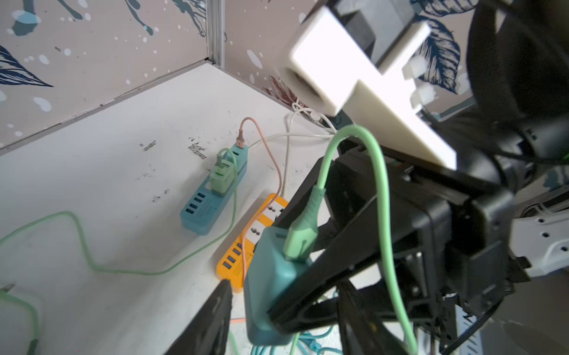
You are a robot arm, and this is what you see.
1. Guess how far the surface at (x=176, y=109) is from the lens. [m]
about 0.487 m
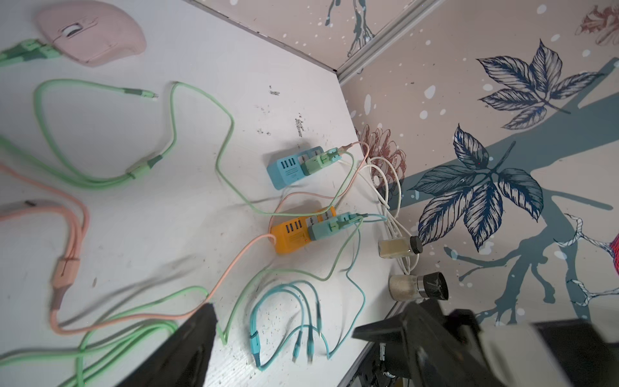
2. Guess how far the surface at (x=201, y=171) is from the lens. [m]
about 0.328 m
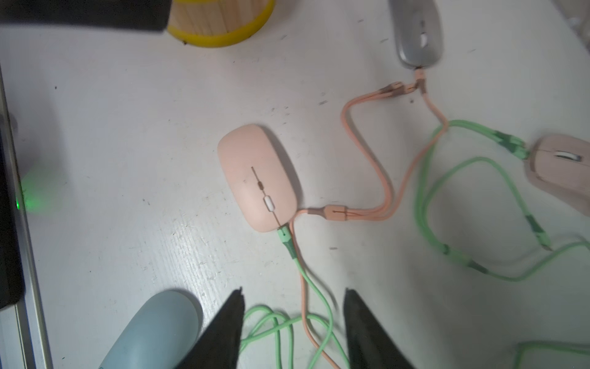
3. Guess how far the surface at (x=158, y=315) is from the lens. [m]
about 0.182 m
